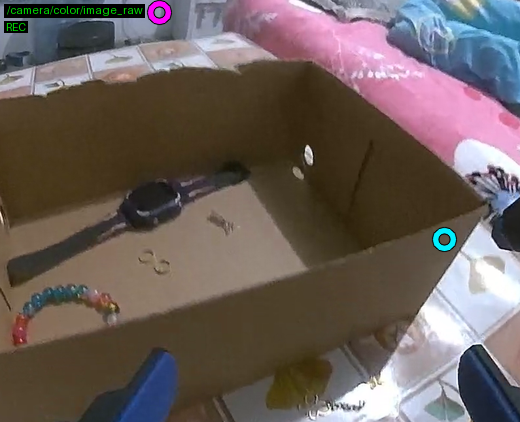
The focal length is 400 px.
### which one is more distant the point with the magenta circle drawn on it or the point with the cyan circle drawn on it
the point with the magenta circle drawn on it

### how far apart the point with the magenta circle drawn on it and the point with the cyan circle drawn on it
about 2221 millimeters

